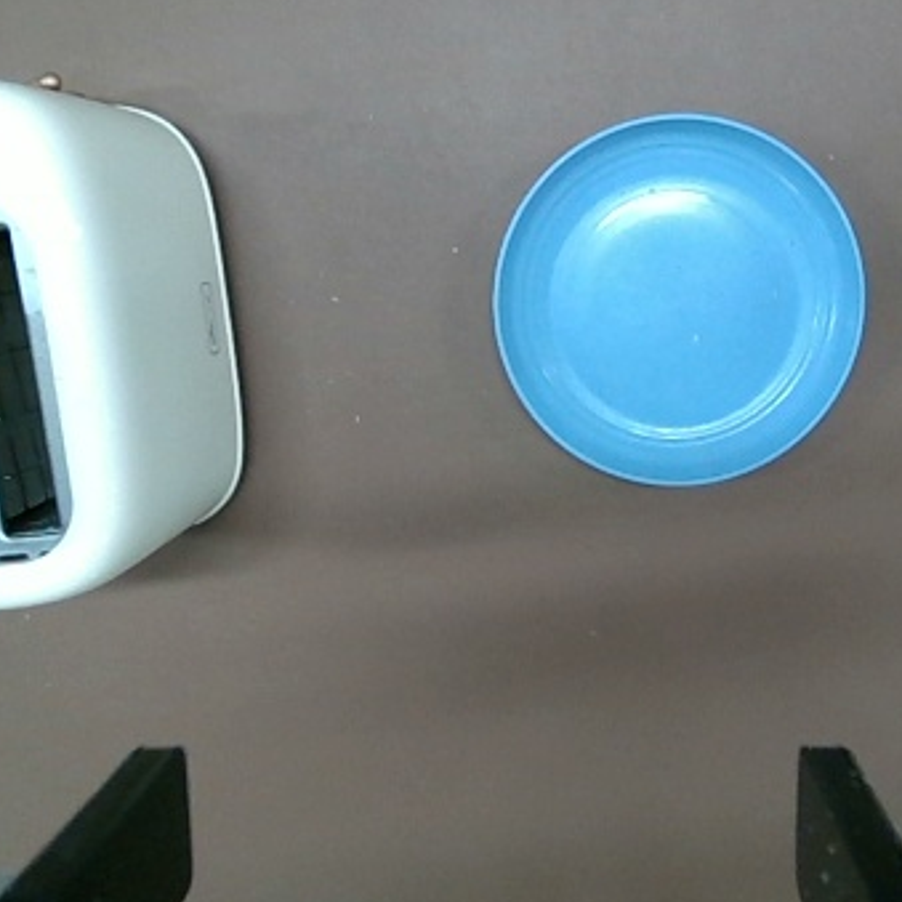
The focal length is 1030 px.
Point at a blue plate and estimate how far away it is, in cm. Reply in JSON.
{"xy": [679, 286], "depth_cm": 56.8}
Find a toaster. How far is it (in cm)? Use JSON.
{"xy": [49, 214], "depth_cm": 41.4}
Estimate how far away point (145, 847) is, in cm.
13.5
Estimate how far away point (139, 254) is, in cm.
46.1
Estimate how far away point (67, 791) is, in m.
0.62
